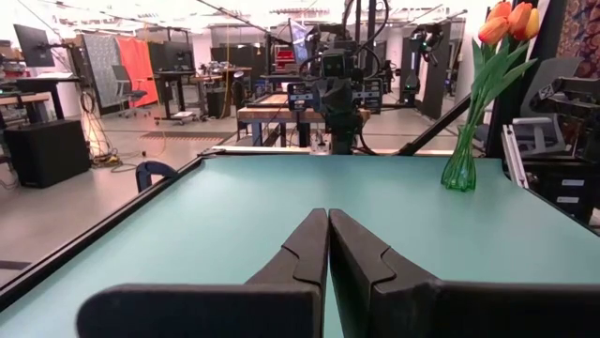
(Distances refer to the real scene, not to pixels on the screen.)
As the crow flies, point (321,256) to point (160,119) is 625 centimeters.
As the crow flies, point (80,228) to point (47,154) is 123 centimeters.
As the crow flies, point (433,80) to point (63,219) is 511 centimeters.
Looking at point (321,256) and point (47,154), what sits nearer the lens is point (321,256).
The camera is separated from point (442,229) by 46 centimeters.
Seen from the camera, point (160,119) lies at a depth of 564 centimeters.
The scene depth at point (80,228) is 220 centimeters.
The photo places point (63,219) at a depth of 233 centimeters.
